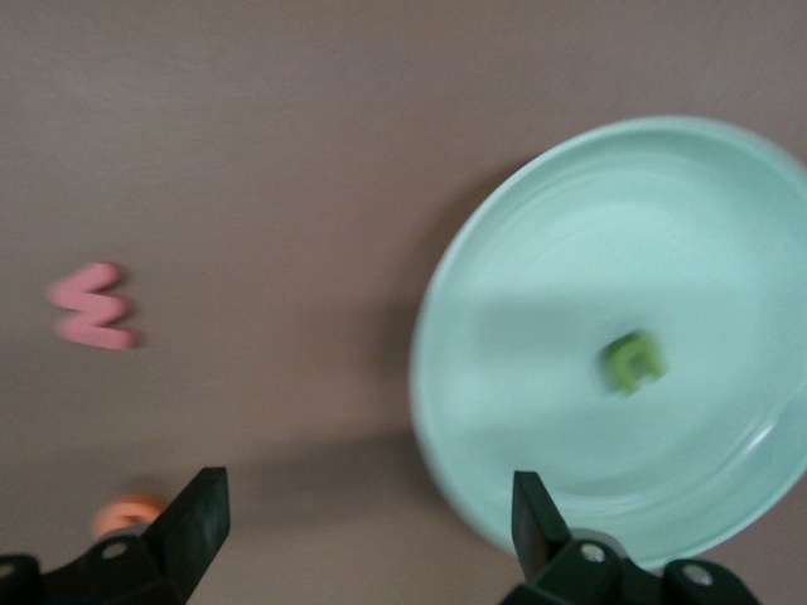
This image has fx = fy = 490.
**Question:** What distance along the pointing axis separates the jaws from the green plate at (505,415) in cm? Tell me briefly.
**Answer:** Estimated 6.0 cm.

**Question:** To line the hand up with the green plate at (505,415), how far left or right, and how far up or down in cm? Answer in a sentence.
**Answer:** Move 5.7 cm to the right and 0.2 cm up.

